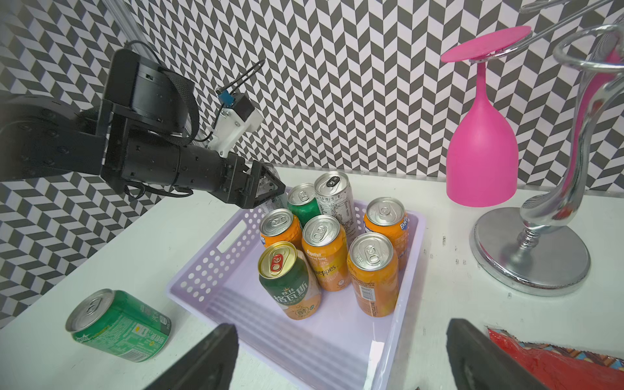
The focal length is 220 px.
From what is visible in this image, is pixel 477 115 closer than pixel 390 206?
Yes

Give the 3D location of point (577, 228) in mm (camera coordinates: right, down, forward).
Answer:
(418, 39, 362)

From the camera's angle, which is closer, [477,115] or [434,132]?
[477,115]

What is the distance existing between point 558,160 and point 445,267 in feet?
0.937

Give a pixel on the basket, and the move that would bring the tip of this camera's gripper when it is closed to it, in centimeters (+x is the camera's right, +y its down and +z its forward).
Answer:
(209,270), offset (-22.0, 6.3, 30.2)

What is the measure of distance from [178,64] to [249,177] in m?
0.539

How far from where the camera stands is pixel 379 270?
0.252 meters

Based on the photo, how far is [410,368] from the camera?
274mm

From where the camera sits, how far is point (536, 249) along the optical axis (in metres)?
0.328

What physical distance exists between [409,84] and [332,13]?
0.185 metres

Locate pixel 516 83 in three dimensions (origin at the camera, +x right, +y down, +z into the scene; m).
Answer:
(0.307, -0.183, 0.354)

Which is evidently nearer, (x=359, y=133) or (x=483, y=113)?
(x=483, y=113)

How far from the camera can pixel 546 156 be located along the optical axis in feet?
1.300

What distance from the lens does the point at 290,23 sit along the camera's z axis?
1.420 ft

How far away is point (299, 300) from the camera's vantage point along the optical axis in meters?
0.304

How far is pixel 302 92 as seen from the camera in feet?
1.695

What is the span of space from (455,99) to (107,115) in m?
0.499

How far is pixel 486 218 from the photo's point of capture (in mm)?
384
